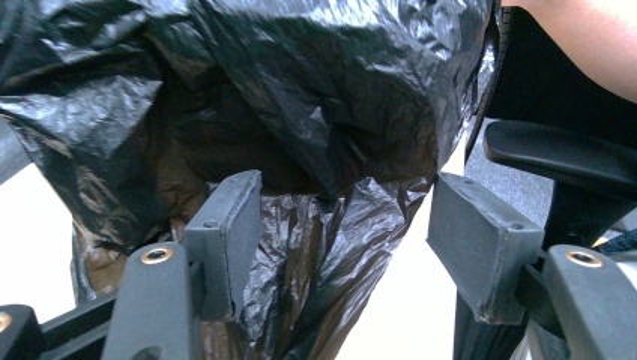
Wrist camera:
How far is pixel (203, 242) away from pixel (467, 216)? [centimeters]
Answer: Just about 7.2 cm.
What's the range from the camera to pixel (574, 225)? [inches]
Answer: It's 18.5 in away.
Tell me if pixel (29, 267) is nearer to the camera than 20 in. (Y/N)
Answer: Y.
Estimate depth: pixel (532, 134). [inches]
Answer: The depth is 17.3 in.
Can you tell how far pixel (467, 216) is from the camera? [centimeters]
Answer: That's 9.3 cm.
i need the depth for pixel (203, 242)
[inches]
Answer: About 3.1 in from the camera.
